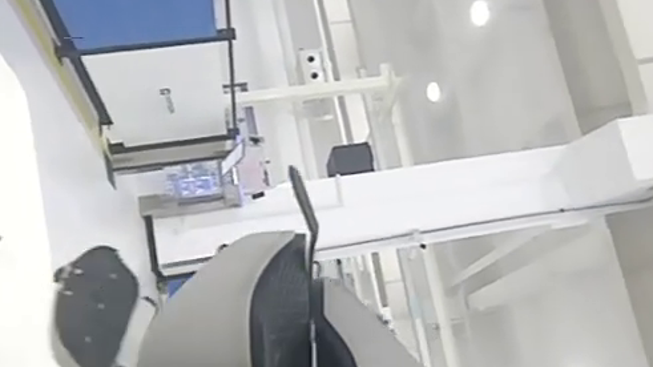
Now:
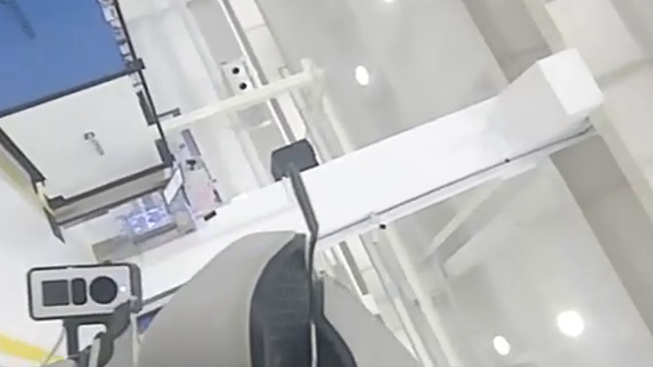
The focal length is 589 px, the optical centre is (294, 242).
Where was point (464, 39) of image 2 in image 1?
[546, 82]
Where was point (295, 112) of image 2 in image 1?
[362, 113]
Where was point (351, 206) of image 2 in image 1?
[395, 219]
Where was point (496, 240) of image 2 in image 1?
[527, 287]
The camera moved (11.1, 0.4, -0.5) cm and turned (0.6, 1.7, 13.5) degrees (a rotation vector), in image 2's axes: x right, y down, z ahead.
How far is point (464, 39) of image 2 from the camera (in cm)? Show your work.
Same point in image 1: (546, 82)
Lens distortion: small
Corrected for the turn = (546, 82) rotated by (-0.6, -1.7, -13.5) degrees = (482, 39)
Disparity in x = 482 − 464 = 18 px
Pixels from centre = 482 − 294 = 188 px
Depth = (focal length × move right − pixels from centre × move ahead) / disparity = (589 × 11.1 − 188 × (-0.5)) / 18 = (6537.9 − (-94)) / 18 = 6631.9 / 18 = 368.4 cm
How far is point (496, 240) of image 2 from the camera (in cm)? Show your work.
Same point in image 1: (527, 287)
Lens distortion: small
Corrected for the turn = (527, 287) rotated by (-0.6, -1.7, -13.5) degrees = (512, 240)
Disparity in x = 512 − 496 = 16 px
Pixels from centre = 512 − 294 = 218 px
Depth = (focal length × move right − pixels from centre × move ahead) / disparity = (589 × 11.1 − 218 × (-0.5)) / 16 = (6537.9 − (-109)) / 16 = 6646.9 / 16 = 415.4 cm
